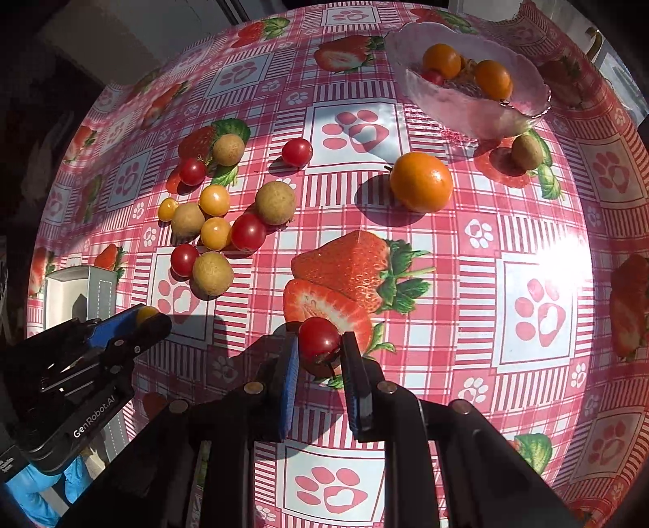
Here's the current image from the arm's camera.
what is distance of the surface at (365, 457) to the camera
Use a full sentence. -> As far as I can tell, the surface at (365, 457) is 4.8 inches from the camera.
Is the surface at (323, 135) or is the surface at (431, 159) the farther one from the camera? Use a full sentence. -> Given the surface at (323, 135) and the surface at (431, 159), the farther one from the lens is the surface at (323, 135).
Where along the depth axis is the surface at (508, 149), counting from the camera? Use a full sentence. -> The distance between the lens and the surface at (508, 149) is 5.1 inches.
How much is the distance from the surface at (323, 135) to the surface at (525, 284)? Use a full sentence. -> In the real scene, the surface at (323, 135) and the surface at (525, 284) are separated by 6.7 inches, point to point.
